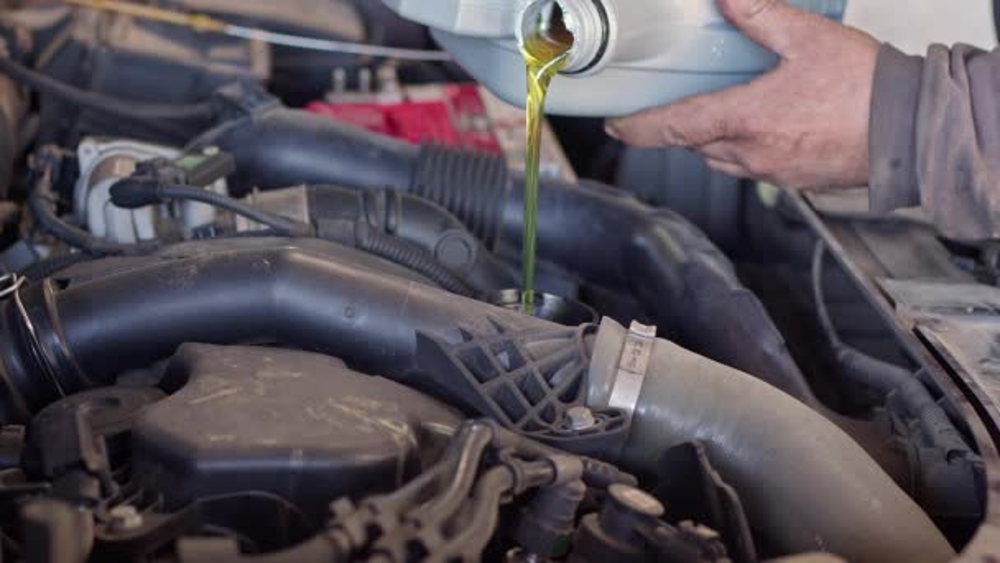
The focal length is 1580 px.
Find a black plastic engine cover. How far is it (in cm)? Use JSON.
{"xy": [282, 427], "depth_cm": 90.1}
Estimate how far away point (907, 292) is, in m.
1.167
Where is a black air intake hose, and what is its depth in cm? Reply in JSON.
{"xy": [564, 226], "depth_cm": 132.3}
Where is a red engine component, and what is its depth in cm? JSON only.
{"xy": [423, 116], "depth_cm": 163.3}
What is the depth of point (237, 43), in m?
1.632
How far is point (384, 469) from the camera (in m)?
0.896
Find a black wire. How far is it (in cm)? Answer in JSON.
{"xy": [237, 209], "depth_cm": 115.1}
